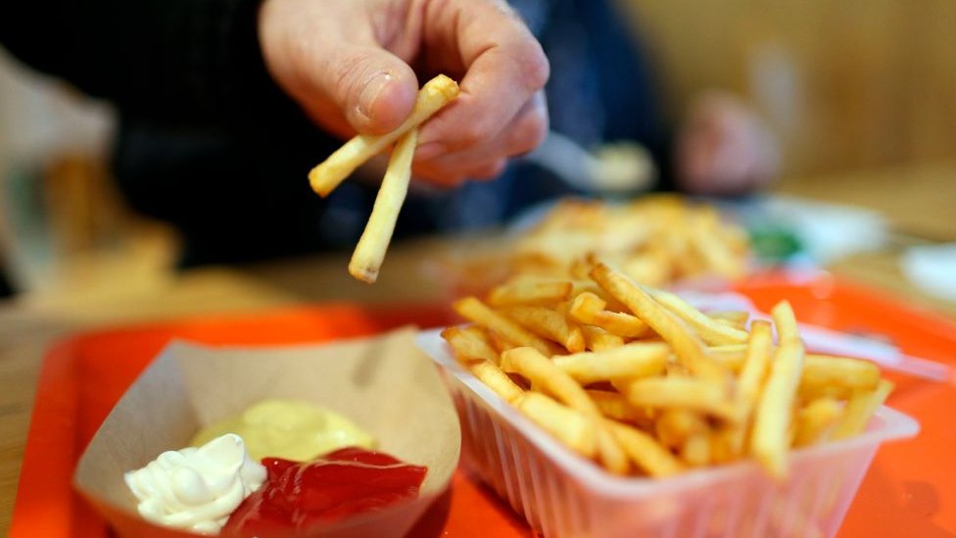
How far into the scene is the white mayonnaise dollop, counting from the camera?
323mm
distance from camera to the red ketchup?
329mm
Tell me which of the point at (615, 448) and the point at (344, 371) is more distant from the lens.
the point at (344, 371)
